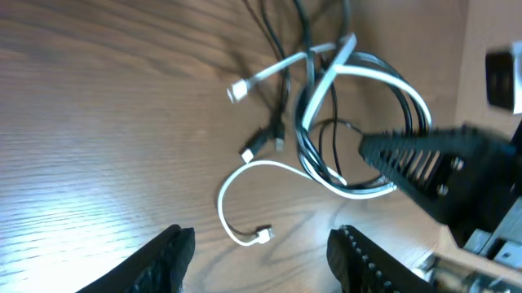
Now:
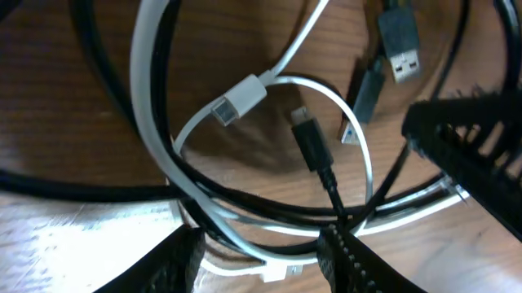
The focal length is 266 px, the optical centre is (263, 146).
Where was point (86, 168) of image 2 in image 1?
[193, 151]
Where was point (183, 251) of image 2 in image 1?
on the gripper
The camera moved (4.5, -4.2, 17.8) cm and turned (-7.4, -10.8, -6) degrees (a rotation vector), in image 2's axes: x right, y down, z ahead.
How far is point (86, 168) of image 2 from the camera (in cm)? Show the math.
Same point in image 1: (193, 151)
Lens distortion: small
With the camera's turn undone = (193, 151) rotated by (7.4, 10.8, 6) degrees = (246, 112)
Parallax in x = 246 - 86 = 160 px
Pixels from centre = 246 - 263 = -17 px
Depth = (focal length * move right - pixels from centre * move ahead) / parallax = (266 * 4.5 - (-17) * 17.8) / 160 = (1197 - (-302.6)) / 160 = 1499.6 / 160 = 9.4 cm
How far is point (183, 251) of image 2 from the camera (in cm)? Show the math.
Same point in image 1: it moves with the camera, so can't triangulate
Estimated depth ≈ 8.5 cm
